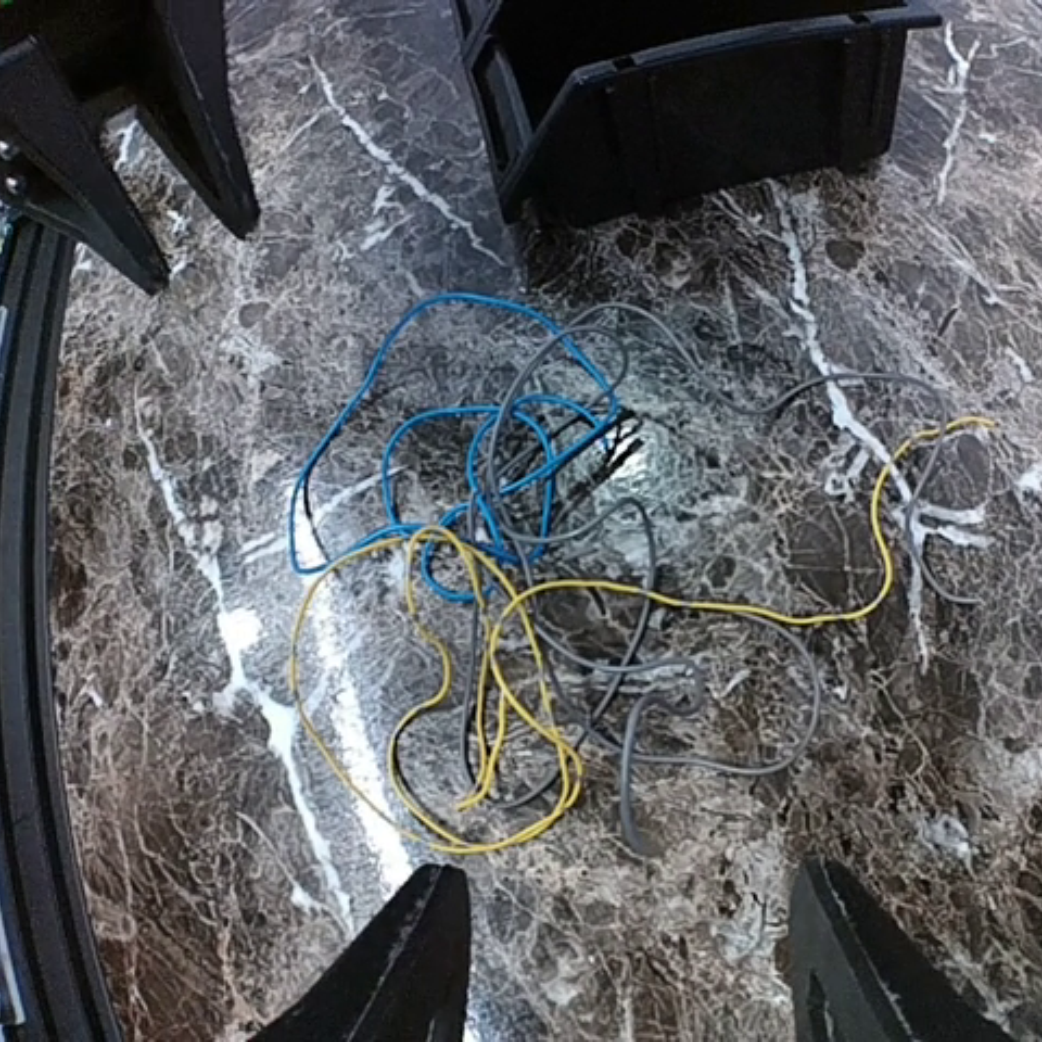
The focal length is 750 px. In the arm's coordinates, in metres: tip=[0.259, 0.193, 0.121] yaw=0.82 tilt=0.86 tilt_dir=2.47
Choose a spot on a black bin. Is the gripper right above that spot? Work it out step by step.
Black bin: at (619, 107)
Where the gripper would land: (667, 865)
Error right in the picture ≈ -0.006 m
Error up in the picture ≈ 0.232 m
Picture right, in the arm's axes = (cos(yaw), sin(yaw)) = (cos(0.82), sin(0.82)) = (0.682, 0.731)
Picture up, in the arm's axes = (-sin(yaw), cos(yaw)) = (-0.731, 0.682)
Move = error right × picture right + error up × picture up = -0.006 × (0.682, 0.731) + 0.232 × (-0.731, 0.682) = (-0.174, 0.154) m
Goal = tip + move = (0.259, 0.193) + (-0.174, 0.154) = (0.085, 0.347) m
Distance to move = √((-0.174)² + 0.154²) = 0.232 m
Lined up (within 0.02 m)? 0.232 ≥ 0.02, so no
